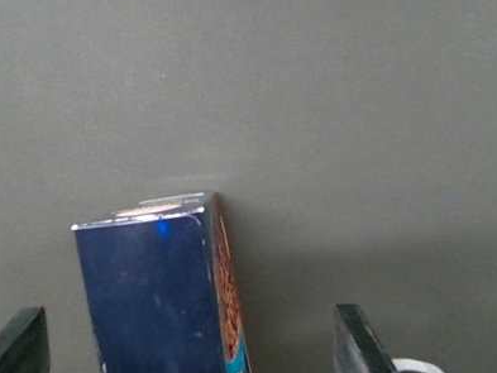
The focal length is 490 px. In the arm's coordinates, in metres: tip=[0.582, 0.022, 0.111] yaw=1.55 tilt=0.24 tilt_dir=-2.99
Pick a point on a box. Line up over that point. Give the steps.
Box: pixel (156, 261)
Going straight down, the gripper lands at: (186, 305)
Gap right in the picture ≈ -0.007 m
Gap up in the picture ≈ 0.018 m
Picture right, in the arm's axes = (cos(yaw), sin(yaw)) = (cos(1.55), sin(1.55)) = (0.021, 1.000)
Picture up, in the arm's axes = (-sin(yaw), cos(yaw)) = (-1.000, 0.021)
Move = gap right * picture right + gap up * picture up = -0.007 * (0.021, 1.000) + 0.018 * (-1.000, 0.021) = (-0.018, -0.007) m
New position = tip + move = (0.582, 0.022) + (-0.018, -0.007) = (0.564, 0.015) m
Distance to move = sqrt((-0.018)^2 + (-0.007)^2) = 0.019 m
Already lined up (within 0.02 m)? 0.019 < 0.02, so yes
